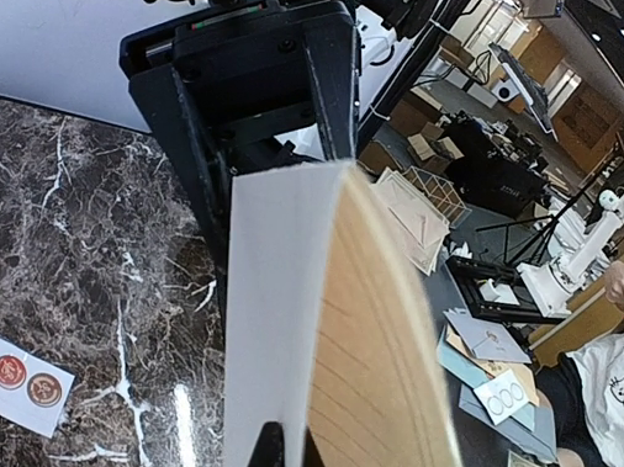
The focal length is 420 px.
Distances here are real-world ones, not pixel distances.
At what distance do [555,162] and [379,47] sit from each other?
4.872m

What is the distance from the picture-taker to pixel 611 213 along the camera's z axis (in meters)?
0.789

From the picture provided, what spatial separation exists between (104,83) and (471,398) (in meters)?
0.765

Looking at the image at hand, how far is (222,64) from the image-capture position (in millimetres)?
156

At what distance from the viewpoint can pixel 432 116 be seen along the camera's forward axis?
3631 mm

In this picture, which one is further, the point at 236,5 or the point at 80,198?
the point at 80,198

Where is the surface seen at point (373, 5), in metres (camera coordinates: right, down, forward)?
(0.076, -0.264, 0.443)

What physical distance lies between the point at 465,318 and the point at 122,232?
586mm

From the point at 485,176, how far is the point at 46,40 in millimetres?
3438

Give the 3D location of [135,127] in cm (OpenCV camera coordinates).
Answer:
(-30.6, -18.3, 67.4)

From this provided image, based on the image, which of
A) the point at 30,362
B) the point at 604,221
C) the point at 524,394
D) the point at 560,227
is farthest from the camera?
the point at 560,227

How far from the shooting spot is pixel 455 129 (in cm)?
361.0

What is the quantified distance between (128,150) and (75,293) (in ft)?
0.881

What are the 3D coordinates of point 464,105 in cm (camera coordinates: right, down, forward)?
(155.6, -126.9, 396.6)

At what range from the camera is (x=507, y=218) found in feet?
12.563

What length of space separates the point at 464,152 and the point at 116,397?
361.1cm

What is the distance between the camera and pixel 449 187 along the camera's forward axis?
3081 mm

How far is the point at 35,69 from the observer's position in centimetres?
54.4

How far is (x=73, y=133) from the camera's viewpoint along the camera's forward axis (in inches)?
21.06

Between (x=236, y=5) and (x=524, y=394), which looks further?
(x=524, y=394)

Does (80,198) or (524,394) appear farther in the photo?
(524,394)

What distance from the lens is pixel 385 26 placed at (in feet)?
1.463

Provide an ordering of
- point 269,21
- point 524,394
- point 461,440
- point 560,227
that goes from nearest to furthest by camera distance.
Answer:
1. point 269,21
2. point 461,440
3. point 524,394
4. point 560,227
